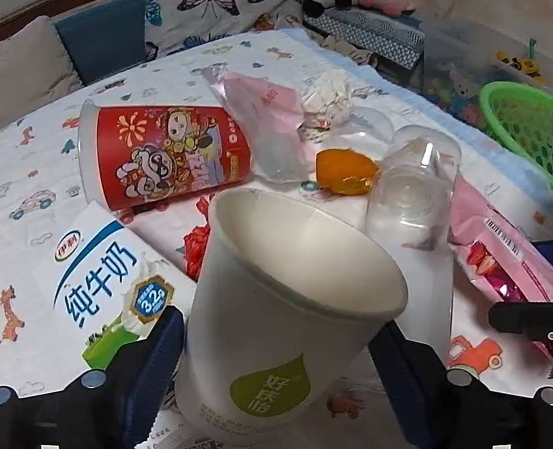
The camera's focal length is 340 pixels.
Seen from the camera, the point at x=53, y=227 lies at a depth of 24.3 centimeters.
The white paper cup at x=291, y=291 sits 7.9 centimeters from the camera.
The estimated depth of the point at x=436, y=120 from the camera is 32.0 centimeters.
Along the camera's viewing axis, the point at x=382, y=102 is 34.7 centimeters out.
The camera's distance to the point at x=464, y=237 comes out to 14.8 centimeters.
Measured from the camera, the point at x=76, y=15 is 85.6 centimeters away.
In the comparison between the point at x=311, y=377 and the point at x=321, y=270, the closer to the camera is the point at x=311, y=377.
As the crow flies, the point at x=382, y=102 to the white paper cup at x=291, y=291 is 32.6 centimeters.
